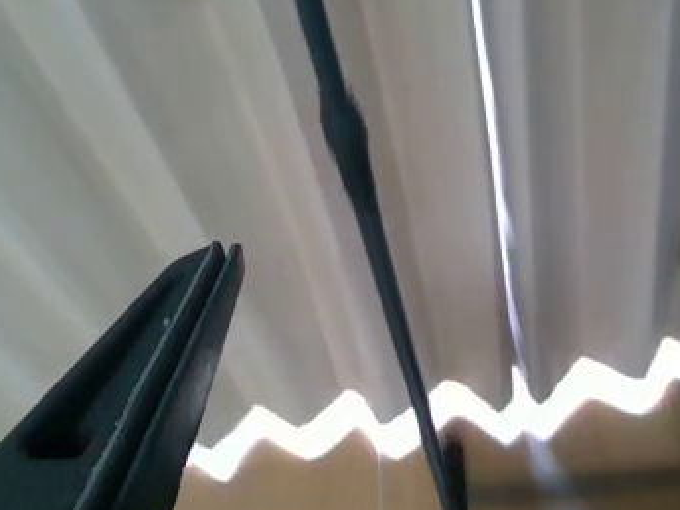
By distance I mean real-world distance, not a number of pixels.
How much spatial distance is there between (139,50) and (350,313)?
51.4cm

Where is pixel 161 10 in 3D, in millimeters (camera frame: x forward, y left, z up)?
(703, 178, 250)

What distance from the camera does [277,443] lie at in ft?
4.341

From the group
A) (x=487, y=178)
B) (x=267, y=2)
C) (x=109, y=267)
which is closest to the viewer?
(x=267, y=2)

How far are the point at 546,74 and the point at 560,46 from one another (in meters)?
0.034

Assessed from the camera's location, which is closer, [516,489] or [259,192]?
[259,192]

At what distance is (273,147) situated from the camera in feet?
2.736

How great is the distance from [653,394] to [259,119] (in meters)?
0.878

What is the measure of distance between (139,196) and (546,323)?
0.651 metres

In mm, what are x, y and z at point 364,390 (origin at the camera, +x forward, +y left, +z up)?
(1261, -55, -266)

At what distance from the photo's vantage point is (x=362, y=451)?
4.160 ft

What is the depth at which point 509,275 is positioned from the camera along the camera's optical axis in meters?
0.945

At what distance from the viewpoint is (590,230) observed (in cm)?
92.2

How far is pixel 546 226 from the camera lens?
0.886m

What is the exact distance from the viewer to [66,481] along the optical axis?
10.2cm

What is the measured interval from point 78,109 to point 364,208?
417mm

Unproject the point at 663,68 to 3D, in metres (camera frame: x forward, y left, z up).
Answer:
(0.687, -0.363, 0.211)

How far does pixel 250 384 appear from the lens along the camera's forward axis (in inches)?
47.69

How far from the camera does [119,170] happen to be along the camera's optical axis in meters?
0.868

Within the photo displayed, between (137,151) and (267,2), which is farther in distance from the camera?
(137,151)

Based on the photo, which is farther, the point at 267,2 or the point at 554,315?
the point at 554,315

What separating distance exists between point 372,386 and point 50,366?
1.819 ft

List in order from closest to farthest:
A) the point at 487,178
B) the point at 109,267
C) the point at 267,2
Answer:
the point at 267,2
the point at 487,178
the point at 109,267
